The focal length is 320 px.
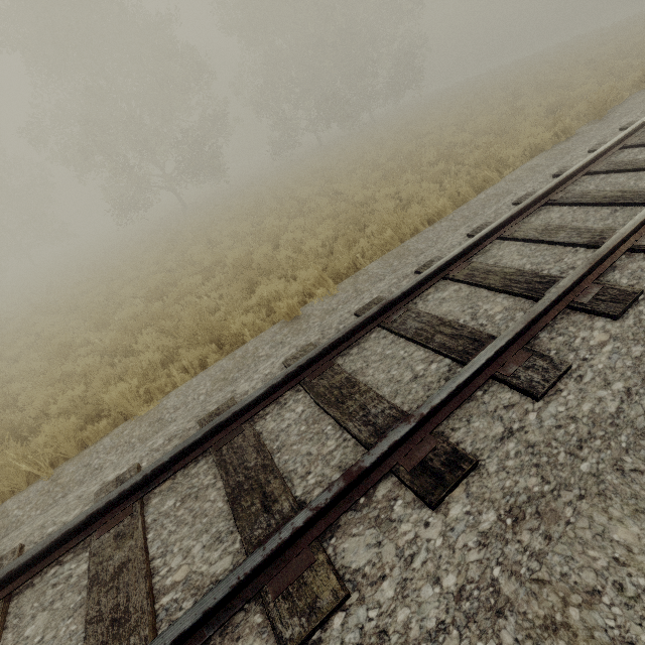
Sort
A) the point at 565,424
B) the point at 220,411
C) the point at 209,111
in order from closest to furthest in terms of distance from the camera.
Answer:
the point at 565,424 < the point at 220,411 < the point at 209,111

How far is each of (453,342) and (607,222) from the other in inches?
117

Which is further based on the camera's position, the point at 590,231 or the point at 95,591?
the point at 590,231

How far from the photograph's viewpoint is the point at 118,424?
18.5 feet

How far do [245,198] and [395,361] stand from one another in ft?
67.9

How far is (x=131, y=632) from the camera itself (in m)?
2.22

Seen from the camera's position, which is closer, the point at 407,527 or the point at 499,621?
the point at 499,621

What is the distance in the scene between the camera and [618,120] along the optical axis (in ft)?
25.8

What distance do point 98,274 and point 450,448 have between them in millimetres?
19623

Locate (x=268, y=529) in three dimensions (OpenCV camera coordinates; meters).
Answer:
(-0.41, 1.58, 2.46)

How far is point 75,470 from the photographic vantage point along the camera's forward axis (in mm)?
4238

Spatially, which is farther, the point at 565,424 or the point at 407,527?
the point at 565,424

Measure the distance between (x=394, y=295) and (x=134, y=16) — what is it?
3198 cm

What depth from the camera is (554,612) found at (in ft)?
5.74

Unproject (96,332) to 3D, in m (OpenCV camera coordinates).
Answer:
(-7.02, 0.30, 10.00)

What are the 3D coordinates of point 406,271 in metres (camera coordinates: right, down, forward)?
(1.34, -0.81, 5.12)

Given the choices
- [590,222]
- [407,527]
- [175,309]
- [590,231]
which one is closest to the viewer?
[407,527]

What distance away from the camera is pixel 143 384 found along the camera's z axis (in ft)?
19.0

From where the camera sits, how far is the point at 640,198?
4355mm

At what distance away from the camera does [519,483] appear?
2.20 m

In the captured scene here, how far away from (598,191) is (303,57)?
34149 millimetres

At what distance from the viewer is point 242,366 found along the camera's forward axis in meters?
4.85
